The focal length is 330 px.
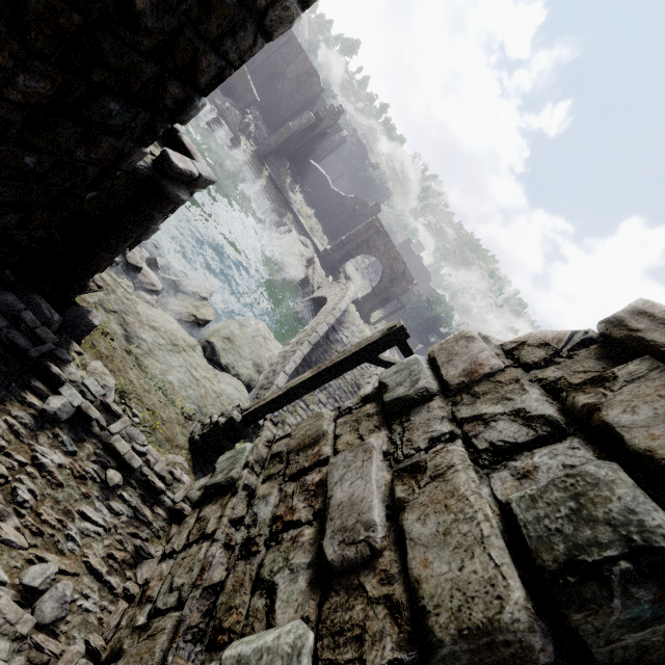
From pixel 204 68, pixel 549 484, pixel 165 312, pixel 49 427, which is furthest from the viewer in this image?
pixel 165 312

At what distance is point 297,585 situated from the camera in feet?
7.39

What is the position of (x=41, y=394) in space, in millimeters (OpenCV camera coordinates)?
(-2936, 623, 3350)

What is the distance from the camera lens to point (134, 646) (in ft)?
8.38

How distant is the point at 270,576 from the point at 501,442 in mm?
1928

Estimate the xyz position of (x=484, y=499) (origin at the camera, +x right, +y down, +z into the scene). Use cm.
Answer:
(91, 99, 198)

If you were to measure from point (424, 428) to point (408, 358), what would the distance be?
1.07 metres

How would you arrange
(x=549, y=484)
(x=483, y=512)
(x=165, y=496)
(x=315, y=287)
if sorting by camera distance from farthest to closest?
1. (x=315, y=287)
2. (x=165, y=496)
3. (x=483, y=512)
4. (x=549, y=484)

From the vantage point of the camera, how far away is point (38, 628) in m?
2.55

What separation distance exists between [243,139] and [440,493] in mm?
32137

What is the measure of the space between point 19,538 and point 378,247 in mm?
30718

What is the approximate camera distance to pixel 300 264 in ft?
85.9

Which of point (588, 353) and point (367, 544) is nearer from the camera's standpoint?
point (367, 544)

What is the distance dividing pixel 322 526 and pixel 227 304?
13930mm

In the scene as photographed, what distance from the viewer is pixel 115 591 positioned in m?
3.12

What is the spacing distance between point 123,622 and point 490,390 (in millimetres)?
3855

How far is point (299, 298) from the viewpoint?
957 inches

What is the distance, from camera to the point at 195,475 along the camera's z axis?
6000mm

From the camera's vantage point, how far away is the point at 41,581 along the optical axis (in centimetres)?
267

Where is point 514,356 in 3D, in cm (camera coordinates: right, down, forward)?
(158, 21, 288)

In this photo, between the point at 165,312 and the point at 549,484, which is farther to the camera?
the point at 165,312

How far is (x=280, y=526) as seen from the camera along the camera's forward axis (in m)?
2.85

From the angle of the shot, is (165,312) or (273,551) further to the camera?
(165,312)
